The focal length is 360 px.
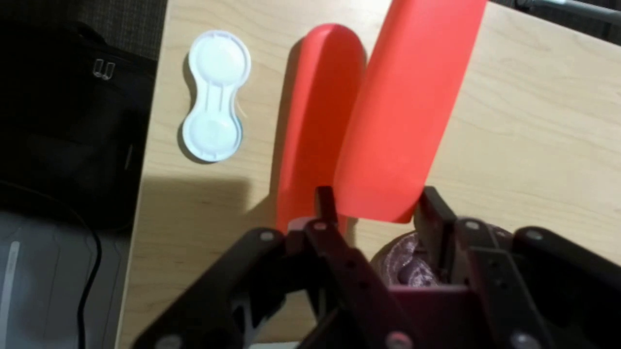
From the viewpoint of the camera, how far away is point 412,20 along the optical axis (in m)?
0.13

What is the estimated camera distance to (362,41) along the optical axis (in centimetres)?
20.0

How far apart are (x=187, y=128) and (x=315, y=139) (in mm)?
67

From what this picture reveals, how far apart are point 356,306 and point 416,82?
3.66 inches

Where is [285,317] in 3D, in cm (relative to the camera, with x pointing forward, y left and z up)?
(23.2, 1.7, -9.2)

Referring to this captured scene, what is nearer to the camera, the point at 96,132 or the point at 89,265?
the point at 96,132

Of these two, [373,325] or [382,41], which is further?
[382,41]

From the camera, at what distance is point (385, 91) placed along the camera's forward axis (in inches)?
5.45

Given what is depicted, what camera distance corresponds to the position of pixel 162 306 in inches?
8.61

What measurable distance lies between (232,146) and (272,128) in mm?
26

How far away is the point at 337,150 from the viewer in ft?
0.65

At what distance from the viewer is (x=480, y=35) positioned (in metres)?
0.21

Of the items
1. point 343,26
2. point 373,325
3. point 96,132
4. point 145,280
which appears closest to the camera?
point 373,325

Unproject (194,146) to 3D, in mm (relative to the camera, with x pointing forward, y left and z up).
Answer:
(187, 62, 16)

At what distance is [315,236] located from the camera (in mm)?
120

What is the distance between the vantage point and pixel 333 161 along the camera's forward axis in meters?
0.20

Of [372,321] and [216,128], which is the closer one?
[372,321]

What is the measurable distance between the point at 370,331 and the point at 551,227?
0.23 metres

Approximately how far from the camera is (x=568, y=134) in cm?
23.4

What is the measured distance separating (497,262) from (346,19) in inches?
5.96

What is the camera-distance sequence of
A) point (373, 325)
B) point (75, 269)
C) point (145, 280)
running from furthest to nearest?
point (75, 269) > point (145, 280) > point (373, 325)

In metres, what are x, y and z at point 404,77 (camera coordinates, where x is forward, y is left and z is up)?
(0.137, -0.035, 0.038)

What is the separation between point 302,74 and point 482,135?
122 millimetres
